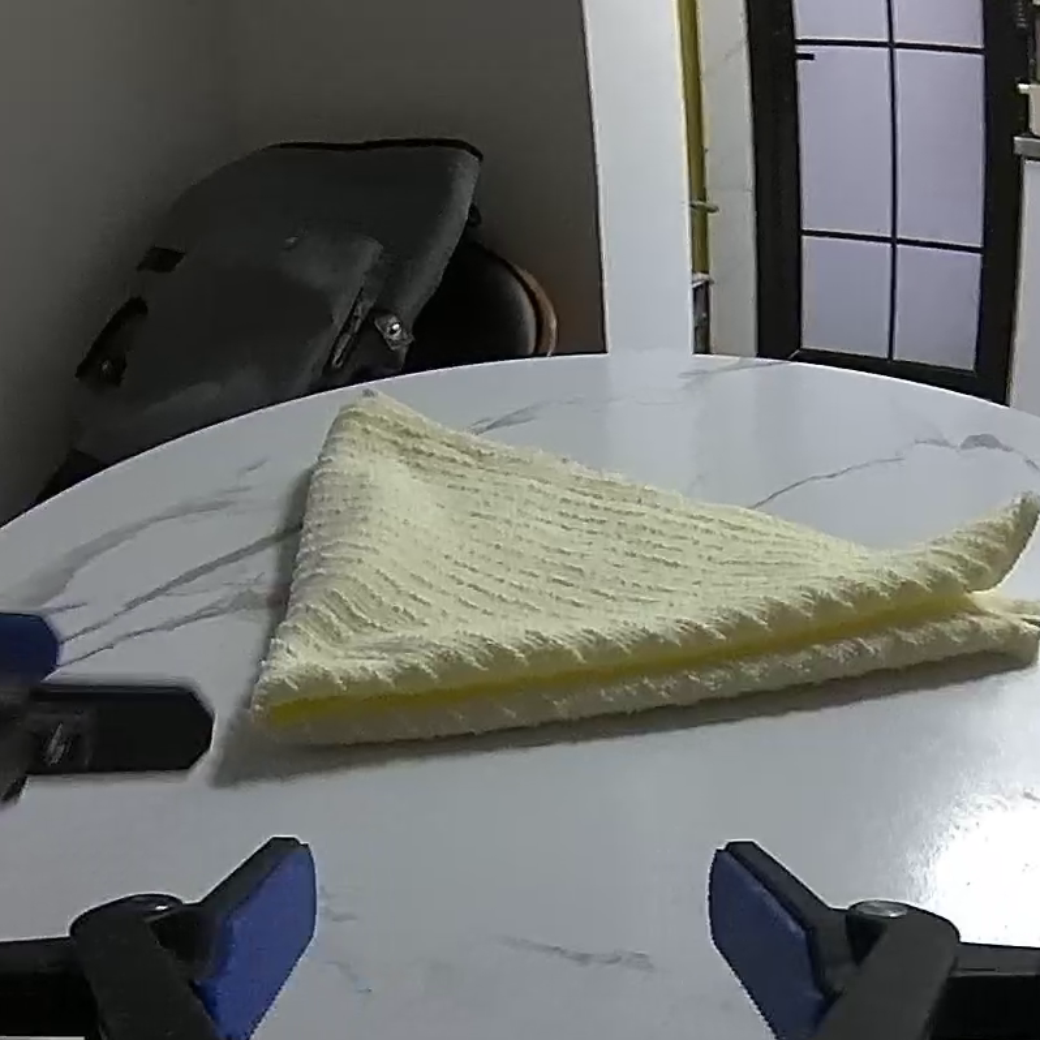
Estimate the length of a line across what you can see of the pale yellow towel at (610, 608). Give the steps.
Real span ~ 20.0 cm
Opposite edges: (297, 561), (941, 659)
Apparent span = sqrt((941 - 297)**2 + (659 - 561)**2) = 651 px
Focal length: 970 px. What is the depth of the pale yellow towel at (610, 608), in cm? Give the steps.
Distance = focal length * real span / apparent span = 970 * 20.0 / 651 = 29.8 cm
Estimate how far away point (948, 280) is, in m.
2.252
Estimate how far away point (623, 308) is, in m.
0.951
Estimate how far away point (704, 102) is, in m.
2.264
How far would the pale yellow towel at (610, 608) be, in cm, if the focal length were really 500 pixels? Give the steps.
Distance = focal length * real span / apparent span = 500 * 20.0 / 651 = 15.4 cm
